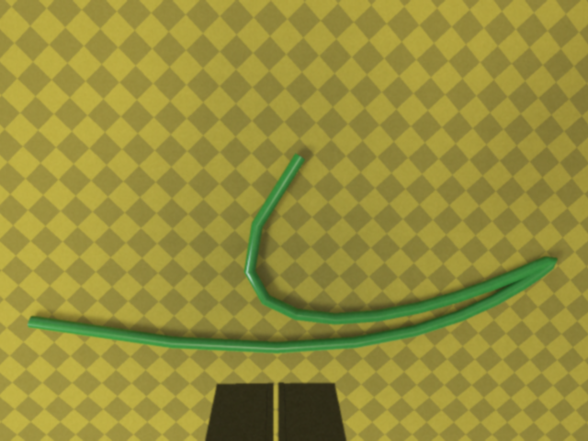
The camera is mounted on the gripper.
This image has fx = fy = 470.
point (529, 417) range from camera	0.213 m
camera range to point (103, 407)	0.201 m
camera-to-point (153, 389) distance	0.200 m
point (571, 141) distance to camera	0.188 m
depth to point (228, 235)	0.188 m
range to point (280, 141)	0.182 m
point (50, 356) camera depth	0.195 m
